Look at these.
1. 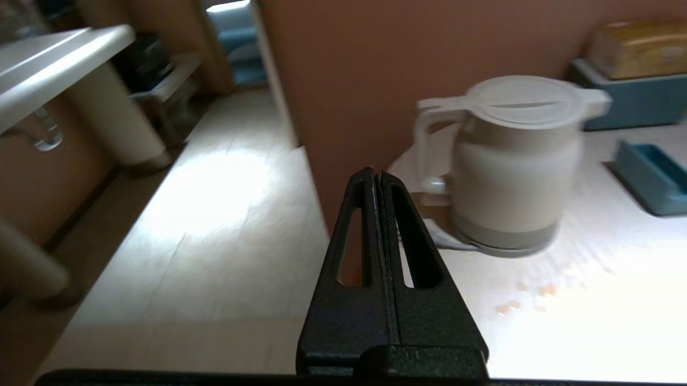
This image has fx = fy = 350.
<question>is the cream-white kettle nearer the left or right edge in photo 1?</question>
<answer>right</answer>
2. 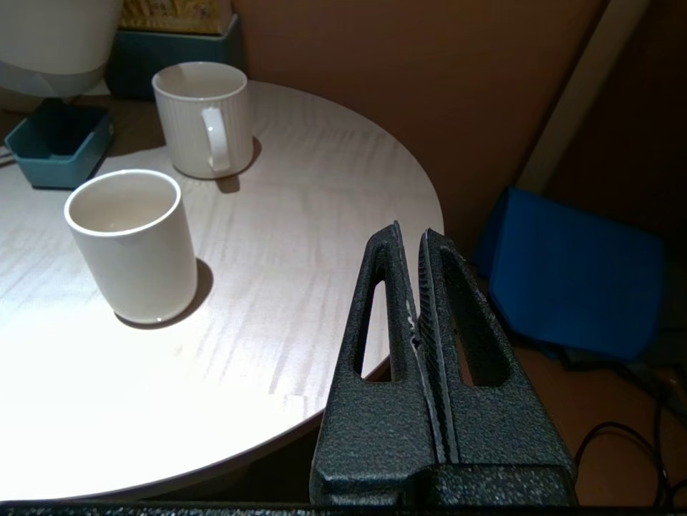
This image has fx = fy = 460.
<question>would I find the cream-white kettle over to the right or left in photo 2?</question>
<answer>left</answer>
